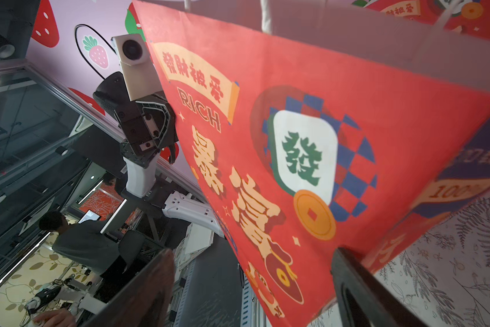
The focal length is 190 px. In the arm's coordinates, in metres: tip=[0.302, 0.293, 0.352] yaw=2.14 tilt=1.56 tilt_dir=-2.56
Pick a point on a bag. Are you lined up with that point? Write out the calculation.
Bag: pixel (327, 114)
Spot straight below the gripper: below the image
Offset right in the image ≈ 0.067 m
Offset up in the image ≈ 0.010 m
Image right, in the arm's axes = (cos(yaw), sin(yaw)) = (cos(2.14), sin(2.14)) = (-0.539, 0.842)
Image up, in the arm's axes = (-sin(yaw), cos(yaw)) = (-0.842, -0.539)
Move = offset right × image right + offset up × image up = 0.067 × (-0.539, 0.842) + 0.010 × (-0.842, -0.539) = (-0.045, 0.051) m
Target = tip + move = (0.302, 0.293) + (-0.045, 0.051) = (0.257, 0.344) m
Length of the move = √((-0.045)² + 0.051²) = 0.068 m
Lined up (within 0.02 m)? 0.068 ≥ 0.02, so no
